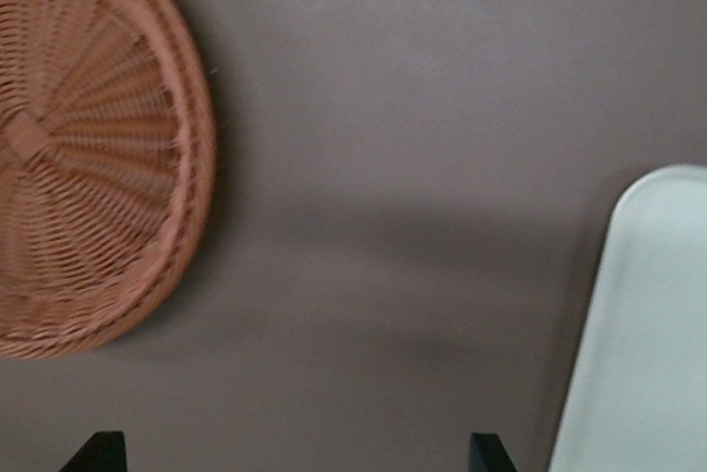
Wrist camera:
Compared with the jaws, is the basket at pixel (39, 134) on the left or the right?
left

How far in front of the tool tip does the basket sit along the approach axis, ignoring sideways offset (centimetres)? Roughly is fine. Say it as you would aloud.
twenty-six centimetres

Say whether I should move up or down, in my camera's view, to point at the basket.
up

